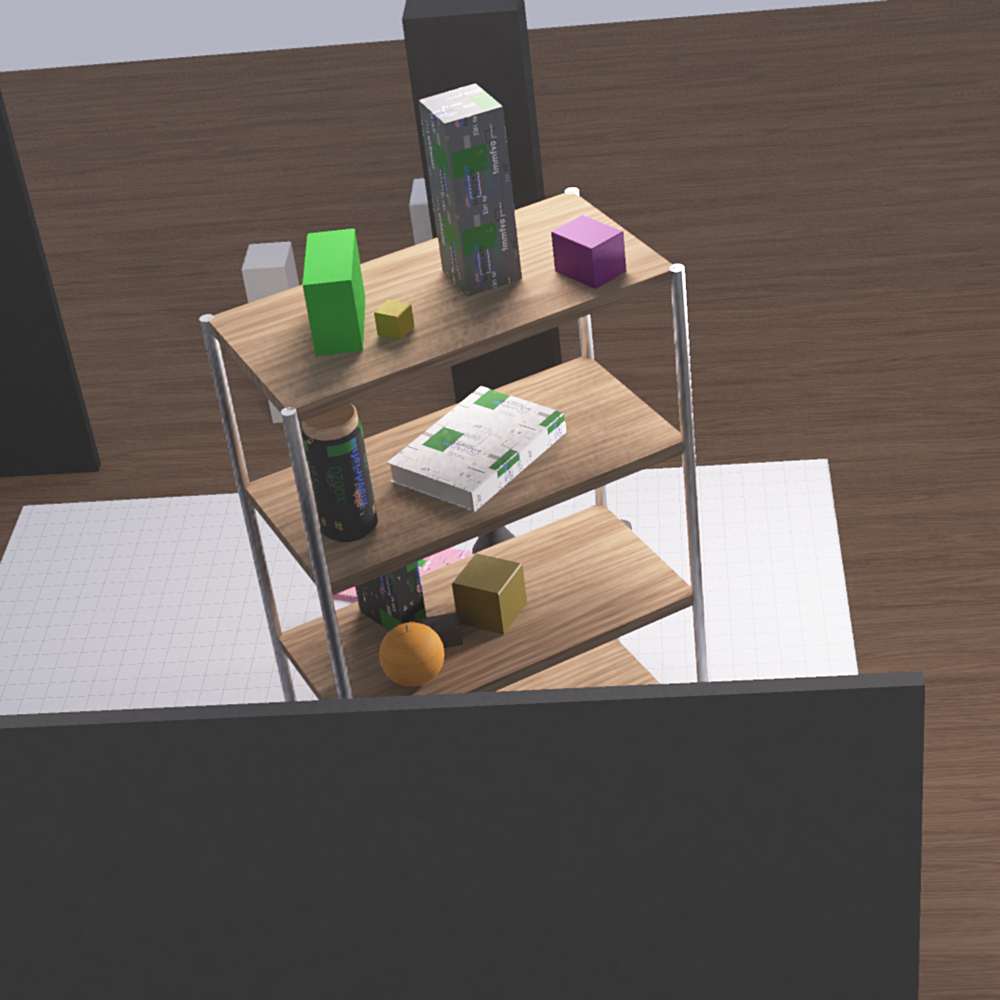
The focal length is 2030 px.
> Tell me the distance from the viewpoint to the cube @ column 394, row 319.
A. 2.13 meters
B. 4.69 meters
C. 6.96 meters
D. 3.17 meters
A
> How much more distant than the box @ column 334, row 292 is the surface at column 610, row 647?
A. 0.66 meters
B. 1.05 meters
A
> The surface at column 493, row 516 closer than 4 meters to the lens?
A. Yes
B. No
A
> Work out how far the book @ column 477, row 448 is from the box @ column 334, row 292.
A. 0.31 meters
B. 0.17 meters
A
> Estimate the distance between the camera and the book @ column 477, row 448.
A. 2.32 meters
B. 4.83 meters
A
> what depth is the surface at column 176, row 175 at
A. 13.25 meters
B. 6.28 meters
B
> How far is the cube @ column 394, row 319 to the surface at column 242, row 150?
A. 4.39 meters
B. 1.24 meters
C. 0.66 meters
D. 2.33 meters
A
